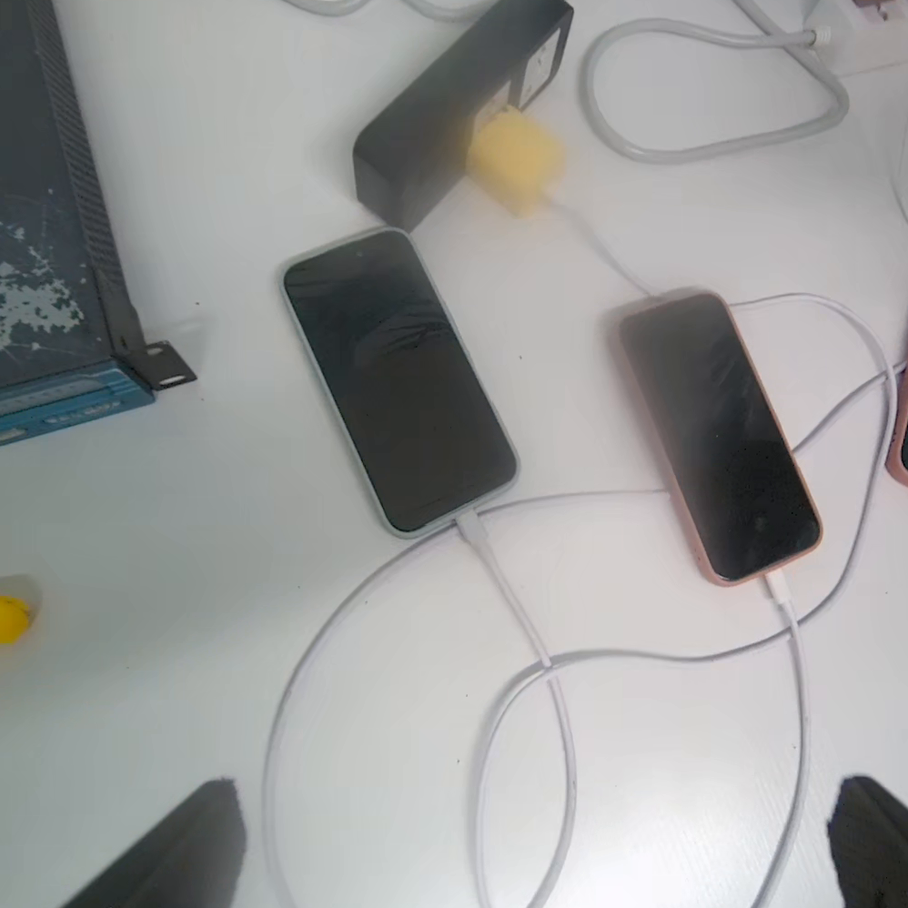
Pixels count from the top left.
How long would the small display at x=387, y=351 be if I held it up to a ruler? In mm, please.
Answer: It's 145 millimetres long.
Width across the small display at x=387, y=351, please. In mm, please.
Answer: The small display at x=387, y=351: about 70 millimetres.
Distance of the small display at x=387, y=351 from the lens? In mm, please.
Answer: Maybe 312 millimetres.
